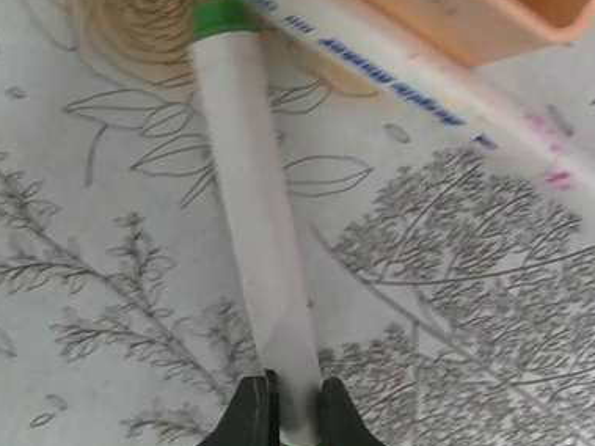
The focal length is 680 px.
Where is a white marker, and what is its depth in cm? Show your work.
Position in the image: (586, 190)
Edges: (388, 92), (421, 41)
Span in the image = √((421 - 388)² + (92 - 41)²) = 61 px
Physical span ≈ 1.2 cm
Distance from the camera = focal length × physical span / span in the image = 680 × 1.2 / 61 = 13.4 cm
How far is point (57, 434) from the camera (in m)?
0.15
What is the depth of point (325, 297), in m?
0.15
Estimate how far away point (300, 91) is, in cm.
14.1
